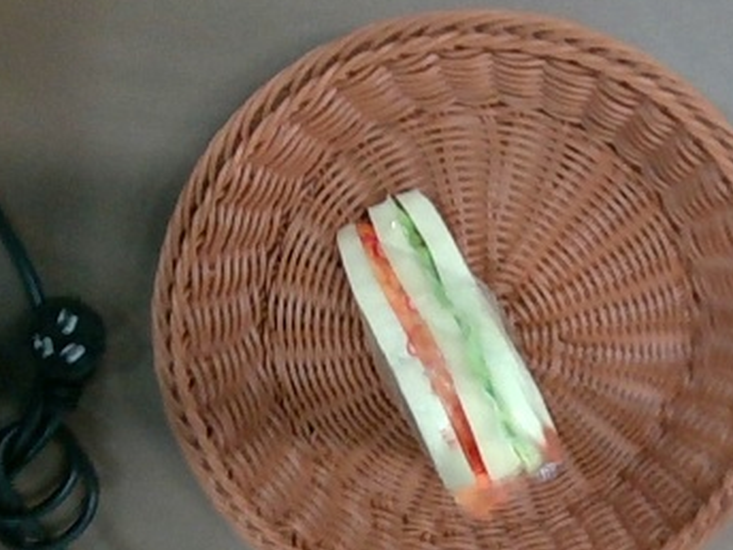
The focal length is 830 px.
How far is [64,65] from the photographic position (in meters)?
0.429

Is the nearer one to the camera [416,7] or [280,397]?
[416,7]

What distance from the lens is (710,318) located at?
38.9 cm

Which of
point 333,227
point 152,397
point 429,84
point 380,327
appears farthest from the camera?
point 152,397

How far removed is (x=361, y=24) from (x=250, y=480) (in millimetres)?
224

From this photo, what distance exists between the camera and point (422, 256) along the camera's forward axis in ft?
1.217

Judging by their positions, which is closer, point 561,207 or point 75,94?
point 561,207

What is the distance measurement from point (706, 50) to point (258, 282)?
24.4 centimetres

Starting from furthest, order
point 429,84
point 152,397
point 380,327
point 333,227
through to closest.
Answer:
point 152,397 → point 333,227 → point 429,84 → point 380,327

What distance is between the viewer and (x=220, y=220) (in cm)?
39.5

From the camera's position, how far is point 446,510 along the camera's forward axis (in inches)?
16.74

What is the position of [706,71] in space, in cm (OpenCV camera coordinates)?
(16.3, -9.8, 39.0)

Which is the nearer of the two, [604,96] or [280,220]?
[604,96]

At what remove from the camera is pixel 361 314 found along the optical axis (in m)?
0.368

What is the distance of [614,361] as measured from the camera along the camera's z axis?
40.6 cm

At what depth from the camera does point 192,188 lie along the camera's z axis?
386 mm

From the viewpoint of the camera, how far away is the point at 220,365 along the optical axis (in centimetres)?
41.4

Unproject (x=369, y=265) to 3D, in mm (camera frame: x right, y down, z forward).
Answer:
(2, -4, 376)

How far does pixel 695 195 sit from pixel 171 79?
0.834 feet

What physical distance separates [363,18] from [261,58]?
52 millimetres

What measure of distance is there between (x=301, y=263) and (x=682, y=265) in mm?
189

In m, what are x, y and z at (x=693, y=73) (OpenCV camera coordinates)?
(0.157, -0.097, 0.391)

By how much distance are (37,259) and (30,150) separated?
53 millimetres
